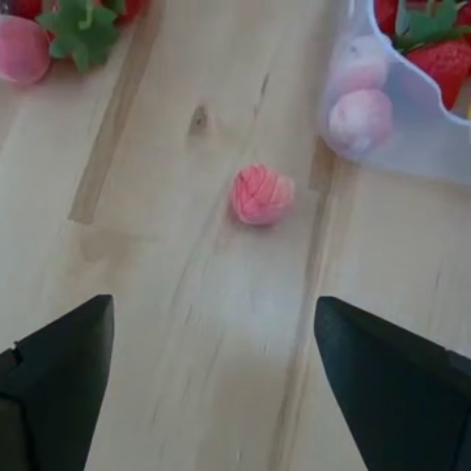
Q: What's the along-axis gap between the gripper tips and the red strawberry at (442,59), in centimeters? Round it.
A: 11 cm
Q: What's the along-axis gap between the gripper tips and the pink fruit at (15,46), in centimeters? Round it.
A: 12 cm
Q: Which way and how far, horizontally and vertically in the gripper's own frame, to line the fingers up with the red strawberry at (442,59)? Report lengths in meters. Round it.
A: right by 0.11 m; up by 0.07 m
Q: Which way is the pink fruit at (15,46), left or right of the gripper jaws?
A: left
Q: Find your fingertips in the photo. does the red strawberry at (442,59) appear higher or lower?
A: higher
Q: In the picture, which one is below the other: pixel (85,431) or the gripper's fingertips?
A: pixel (85,431)
